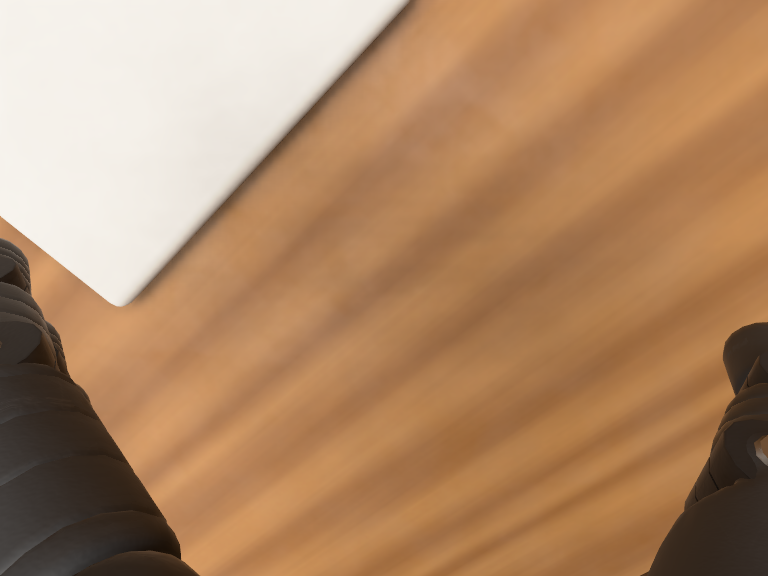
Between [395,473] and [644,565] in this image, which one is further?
[644,565]

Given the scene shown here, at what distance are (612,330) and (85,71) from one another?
0.280m

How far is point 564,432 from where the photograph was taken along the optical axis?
0.270 metres

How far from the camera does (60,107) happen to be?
0.193 m

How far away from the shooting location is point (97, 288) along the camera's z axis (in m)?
0.225

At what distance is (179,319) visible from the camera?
0.246m

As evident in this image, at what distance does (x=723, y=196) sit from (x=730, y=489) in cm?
19.5

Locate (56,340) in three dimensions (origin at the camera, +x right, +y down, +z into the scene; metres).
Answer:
(-0.085, 0.014, 0.116)

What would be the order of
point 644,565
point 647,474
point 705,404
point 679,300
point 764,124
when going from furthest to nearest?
point 644,565, point 647,474, point 705,404, point 679,300, point 764,124

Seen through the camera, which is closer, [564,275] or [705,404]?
[564,275]

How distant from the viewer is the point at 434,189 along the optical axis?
217 mm

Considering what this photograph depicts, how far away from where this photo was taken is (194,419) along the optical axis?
27.1 centimetres

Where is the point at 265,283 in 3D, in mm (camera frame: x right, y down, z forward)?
(-63, -2, 237)

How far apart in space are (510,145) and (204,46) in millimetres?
139

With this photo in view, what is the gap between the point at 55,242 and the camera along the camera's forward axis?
0.707ft

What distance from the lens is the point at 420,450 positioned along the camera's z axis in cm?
27.7

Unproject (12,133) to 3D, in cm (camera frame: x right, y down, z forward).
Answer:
(-16.4, -6.8, 19.7)

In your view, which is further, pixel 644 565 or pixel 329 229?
pixel 644 565

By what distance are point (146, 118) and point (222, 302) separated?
0.096 m

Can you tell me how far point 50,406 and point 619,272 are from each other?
0.240 metres

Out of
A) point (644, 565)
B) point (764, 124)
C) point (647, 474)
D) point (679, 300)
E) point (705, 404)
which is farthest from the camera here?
point (644, 565)

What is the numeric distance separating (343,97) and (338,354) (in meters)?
0.134

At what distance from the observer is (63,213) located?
0.210m
